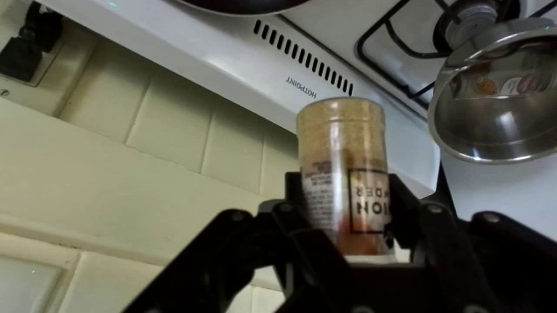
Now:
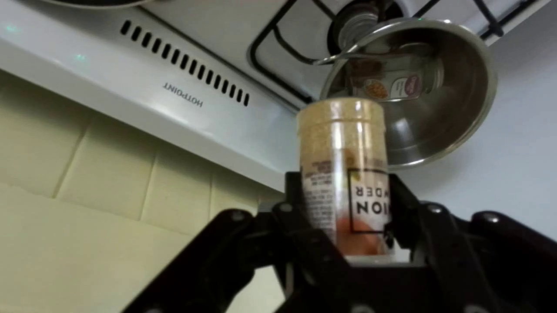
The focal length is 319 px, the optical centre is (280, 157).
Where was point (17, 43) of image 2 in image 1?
[182, 47]
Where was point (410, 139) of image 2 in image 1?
[515, 134]
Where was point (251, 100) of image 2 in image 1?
[354, 90]
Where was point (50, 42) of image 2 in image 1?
[204, 45]
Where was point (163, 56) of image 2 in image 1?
[286, 52]
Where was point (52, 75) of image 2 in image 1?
[204, 73]
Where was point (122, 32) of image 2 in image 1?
[255, 31]
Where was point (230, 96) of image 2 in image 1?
[338, 87]
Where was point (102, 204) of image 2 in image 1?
[232, 180]
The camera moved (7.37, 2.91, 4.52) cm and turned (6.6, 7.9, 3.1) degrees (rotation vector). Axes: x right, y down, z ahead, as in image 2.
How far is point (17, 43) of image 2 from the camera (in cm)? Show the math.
Same point in image 1: (182, 47)
Lens distortion: small
Without the rotation = (182, 47) rotated by (-6.6, -7.9, -3.1) degrees = (130, 89)
Shift in x = 130 - 17 = 113 px
Pixels from centre = 130 - 280 = -150 px
Depth = (focal length × move right - pixels from centre × move ahead) / shift = (319 × 7.37 - (-150) × 4.52) / 113 = (2351.03 - (-678)) / 113 = 3029.03 / 113 = 26.8 cm
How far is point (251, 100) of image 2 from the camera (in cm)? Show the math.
Same point in image 1: (354, 90)
Lens distortion: small
Without the rotation = (354, 90) rotated by (-6.6, -7.9, -3.1) degrees = (305, 126)
Shift in x = 305 - 251 = 54 px
Pixels from centre = 305 - 280 = 25 px
Depth = (focal length × move right - pixels from centre × move ahead) / shift = (319 × 7.37 - 25 × 4.52) / 54 = (2351.03 - 113) / 54 = 2238.03 / 54 = 41.4 cm
